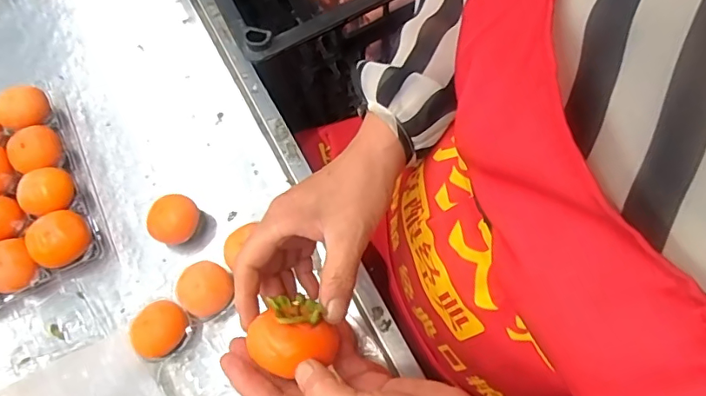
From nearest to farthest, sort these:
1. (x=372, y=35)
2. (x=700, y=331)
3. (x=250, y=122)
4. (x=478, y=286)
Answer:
1. (x=700, y=331)
2. (x=478, y=286)
3. (x=250, y=122)
4. (x=372, y=35)

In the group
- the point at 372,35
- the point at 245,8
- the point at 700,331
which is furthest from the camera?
the point at 245,8

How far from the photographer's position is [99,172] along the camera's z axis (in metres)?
0.535

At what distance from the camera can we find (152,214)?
0.477 m

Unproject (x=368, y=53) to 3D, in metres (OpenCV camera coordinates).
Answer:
(0.020, -0.188, 0.651)

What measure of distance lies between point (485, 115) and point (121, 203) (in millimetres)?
421

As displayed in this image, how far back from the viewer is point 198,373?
1.505 feet

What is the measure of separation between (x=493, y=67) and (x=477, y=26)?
4.1 cm

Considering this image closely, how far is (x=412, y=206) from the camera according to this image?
36.6 cm

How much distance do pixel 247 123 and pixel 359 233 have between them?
27.6 centimetres

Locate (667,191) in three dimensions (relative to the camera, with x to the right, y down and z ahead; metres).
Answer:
(0.114, -0.002, 0.181)

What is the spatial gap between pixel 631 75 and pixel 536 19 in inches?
1.76

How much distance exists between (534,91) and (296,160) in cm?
32.8

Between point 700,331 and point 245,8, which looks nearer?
point 700,331

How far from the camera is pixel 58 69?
0.581 m

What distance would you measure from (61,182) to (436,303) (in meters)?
0.387

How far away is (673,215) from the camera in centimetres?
18.0

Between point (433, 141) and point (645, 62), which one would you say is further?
point (433, 141)

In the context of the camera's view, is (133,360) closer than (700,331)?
No

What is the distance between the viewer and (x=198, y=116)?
1.800 ft

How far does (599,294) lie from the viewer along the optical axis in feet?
0.670

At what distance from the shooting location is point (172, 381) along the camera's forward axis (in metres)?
0.461

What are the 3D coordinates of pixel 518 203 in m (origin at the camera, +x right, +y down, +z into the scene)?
(0.075, 0.003, 0.228)
